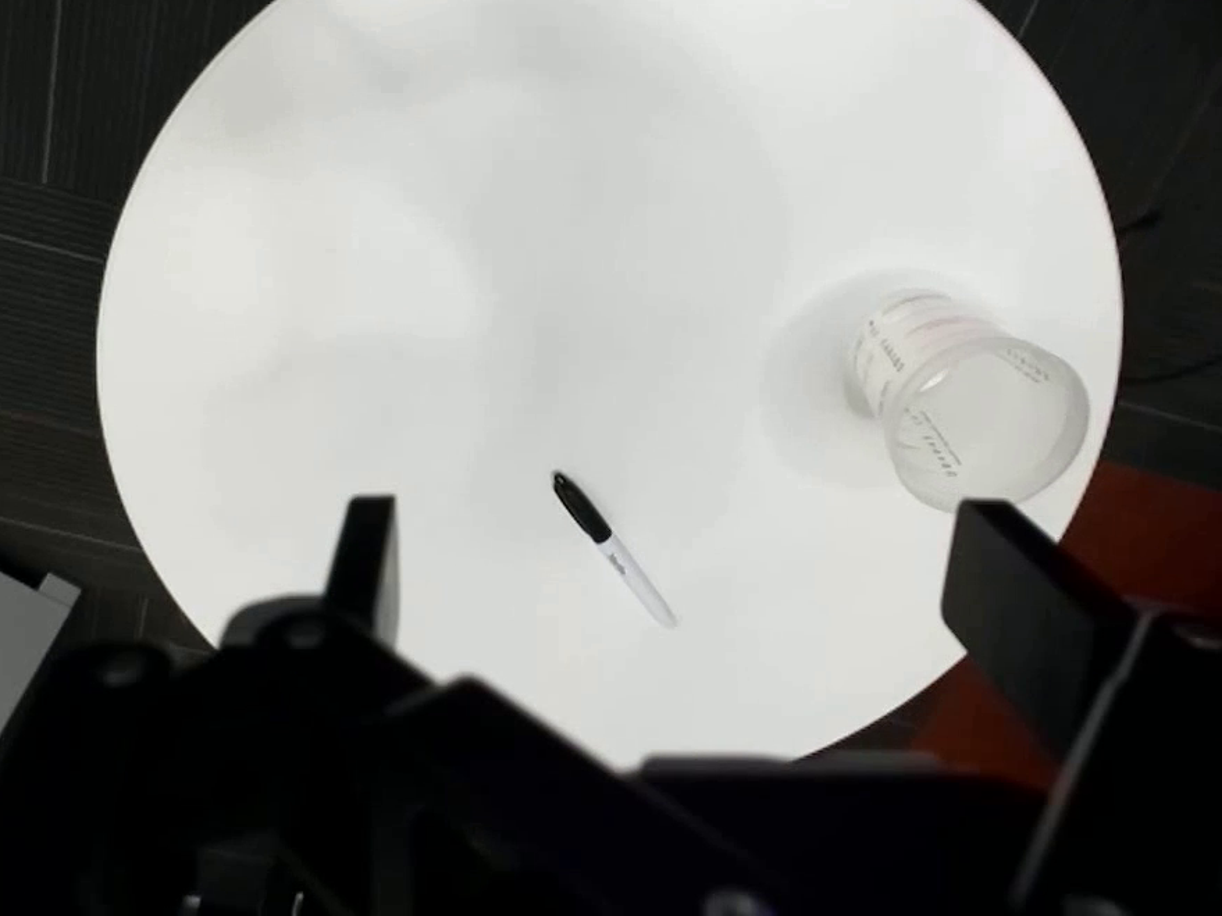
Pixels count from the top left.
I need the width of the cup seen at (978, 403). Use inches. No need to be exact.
5

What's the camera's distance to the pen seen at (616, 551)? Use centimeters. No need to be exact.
66

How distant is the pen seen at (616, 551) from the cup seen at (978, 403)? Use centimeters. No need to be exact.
23

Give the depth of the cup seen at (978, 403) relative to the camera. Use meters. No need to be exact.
0.52

